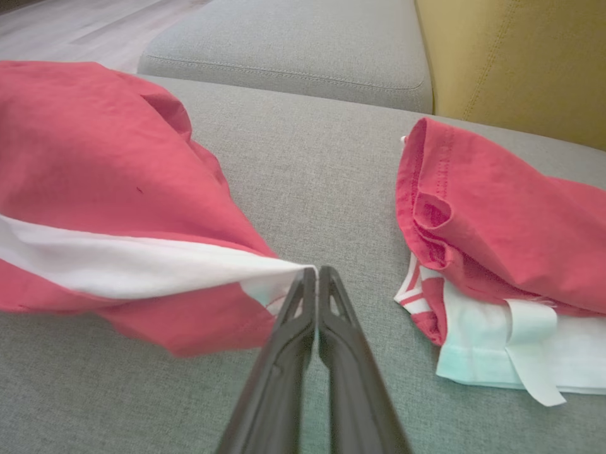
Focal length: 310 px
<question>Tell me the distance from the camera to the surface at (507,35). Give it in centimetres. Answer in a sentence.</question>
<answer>The distance between the lens and the surface at (507,35) is 41.1 centimeters.</answer>
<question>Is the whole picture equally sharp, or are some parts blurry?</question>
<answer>The gripper's jaws close to the camera look blurry, while the fabric on the right is fairly sharp.</answer>
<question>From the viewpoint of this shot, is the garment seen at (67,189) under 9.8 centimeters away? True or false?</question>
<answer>False</answer>
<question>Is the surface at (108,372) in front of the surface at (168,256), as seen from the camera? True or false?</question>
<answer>False</answer>
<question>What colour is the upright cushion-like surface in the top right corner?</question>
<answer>Mustard yellow</answer>
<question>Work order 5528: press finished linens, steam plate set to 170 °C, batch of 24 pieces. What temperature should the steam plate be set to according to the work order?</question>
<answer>The steam plate should be set to 170 °C.</answer>
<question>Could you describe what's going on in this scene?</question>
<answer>A dark two-fingered gripper is holding the tip of a red piece of fabric with a white strip, over a grey upholstered surface. Another red and white piece of cloth lies folded over on the right. A grey cushion and a yellow padded surface are in the background.</answer>
